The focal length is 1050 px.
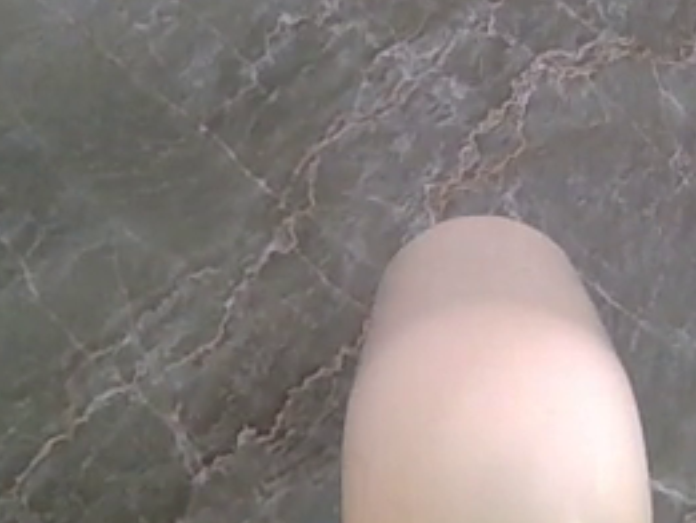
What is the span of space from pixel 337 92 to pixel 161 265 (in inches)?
1.47

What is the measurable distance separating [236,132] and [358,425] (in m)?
0.09

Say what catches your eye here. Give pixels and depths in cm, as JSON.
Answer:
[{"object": "white charging case", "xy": [497, 457], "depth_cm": 6.5}]

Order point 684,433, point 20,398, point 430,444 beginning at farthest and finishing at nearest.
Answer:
point 684,433 → point 20,398 → point 430,444

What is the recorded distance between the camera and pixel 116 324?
14.0 centimetres

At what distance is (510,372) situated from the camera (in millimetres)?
69

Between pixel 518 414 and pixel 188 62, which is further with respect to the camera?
pixel 188 62

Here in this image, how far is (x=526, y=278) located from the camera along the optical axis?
0.08 metres

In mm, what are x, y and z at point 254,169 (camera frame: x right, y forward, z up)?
(-13, 151, 13)

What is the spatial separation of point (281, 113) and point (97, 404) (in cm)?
4.8

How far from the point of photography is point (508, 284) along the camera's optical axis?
0.270ft

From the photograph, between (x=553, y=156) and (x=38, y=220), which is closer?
(x=38, y=220)

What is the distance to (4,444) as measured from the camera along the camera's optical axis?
13.3 cm

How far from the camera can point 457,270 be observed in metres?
0.09

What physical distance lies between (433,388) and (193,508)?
0.08 metres

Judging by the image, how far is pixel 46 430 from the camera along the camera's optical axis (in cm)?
13.4

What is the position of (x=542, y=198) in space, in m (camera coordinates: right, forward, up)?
(0.031, 0.165, 0.010)

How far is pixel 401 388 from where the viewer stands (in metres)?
0.07
